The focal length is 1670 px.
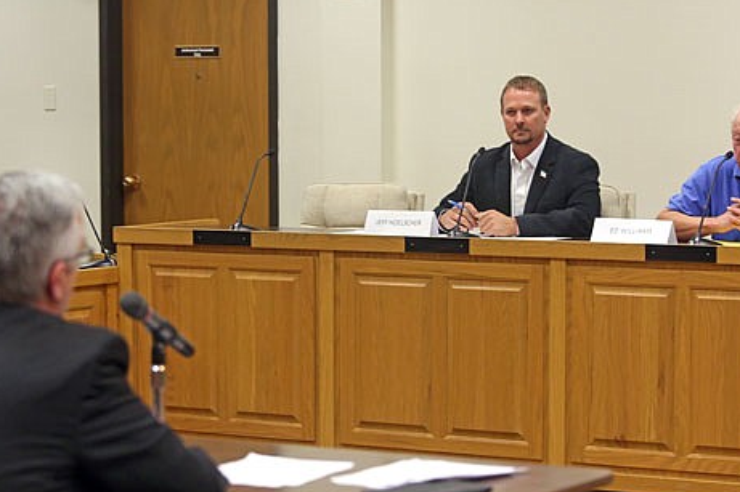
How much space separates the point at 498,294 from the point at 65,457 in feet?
10.9

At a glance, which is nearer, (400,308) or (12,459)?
(12,459)

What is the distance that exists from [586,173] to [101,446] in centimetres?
421

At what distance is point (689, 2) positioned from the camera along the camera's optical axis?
25.7 feet

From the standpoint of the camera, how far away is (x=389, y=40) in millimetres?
8400

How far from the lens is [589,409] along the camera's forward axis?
548cm

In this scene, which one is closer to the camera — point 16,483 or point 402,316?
point 16,483

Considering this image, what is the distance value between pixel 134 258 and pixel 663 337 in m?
2.02

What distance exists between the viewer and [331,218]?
704cm

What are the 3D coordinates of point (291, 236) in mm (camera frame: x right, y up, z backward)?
(-279, 34, -5915)

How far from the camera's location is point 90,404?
7.98ft

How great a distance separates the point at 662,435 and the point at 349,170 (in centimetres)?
334

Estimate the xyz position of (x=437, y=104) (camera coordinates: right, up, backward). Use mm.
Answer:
(338, 707, -8344)

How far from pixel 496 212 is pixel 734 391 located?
4.09 ft

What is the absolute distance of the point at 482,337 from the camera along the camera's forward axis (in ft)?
18.4

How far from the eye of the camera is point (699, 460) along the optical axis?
5.35 m

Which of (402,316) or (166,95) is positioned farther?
(166,95)

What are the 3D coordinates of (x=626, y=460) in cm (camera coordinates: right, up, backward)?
(84, -70, -544)

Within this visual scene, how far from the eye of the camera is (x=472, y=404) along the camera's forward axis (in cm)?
563

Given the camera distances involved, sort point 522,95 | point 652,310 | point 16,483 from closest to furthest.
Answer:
point 16,483 → point 652,310 → point 522,95

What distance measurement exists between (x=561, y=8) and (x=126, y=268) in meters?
2.89

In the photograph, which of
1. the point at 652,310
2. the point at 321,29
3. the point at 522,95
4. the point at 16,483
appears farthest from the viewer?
the point at 321,29

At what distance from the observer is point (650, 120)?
7.94 metres
